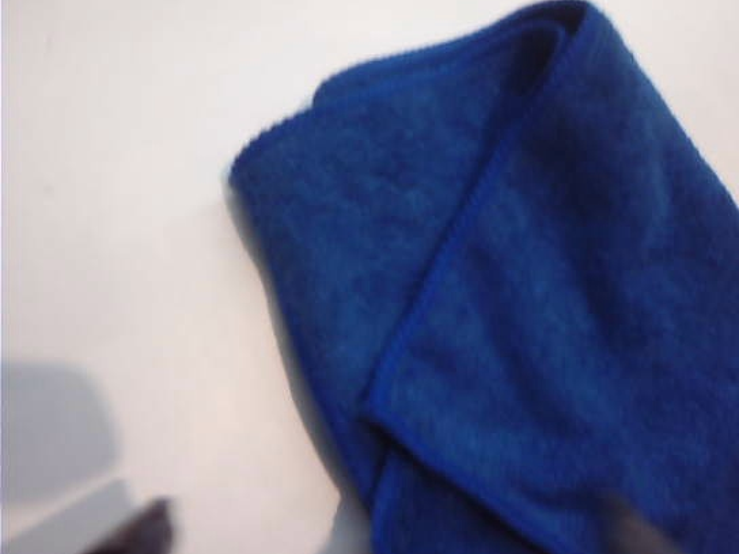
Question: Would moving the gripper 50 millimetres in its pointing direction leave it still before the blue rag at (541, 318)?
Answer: Yes.

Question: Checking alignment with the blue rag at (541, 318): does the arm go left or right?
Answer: Right.

